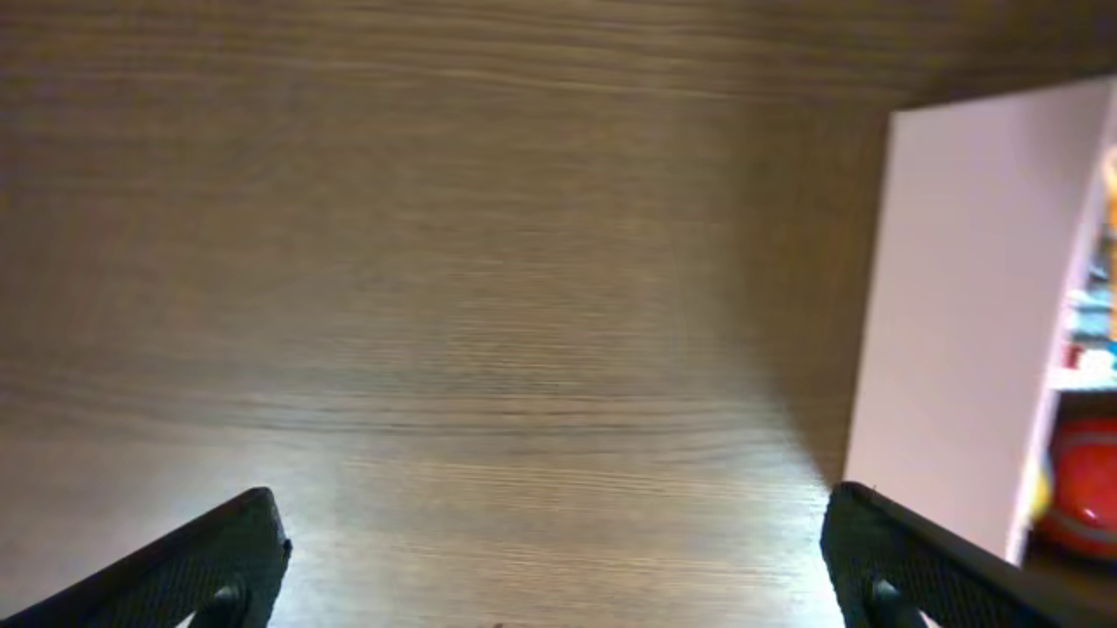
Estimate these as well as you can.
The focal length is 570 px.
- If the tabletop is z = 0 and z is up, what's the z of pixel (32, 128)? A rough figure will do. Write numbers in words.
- zero centimetres
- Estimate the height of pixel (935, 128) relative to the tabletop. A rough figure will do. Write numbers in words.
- three centimetres
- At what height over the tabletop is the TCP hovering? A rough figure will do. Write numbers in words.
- seventeen centimetres
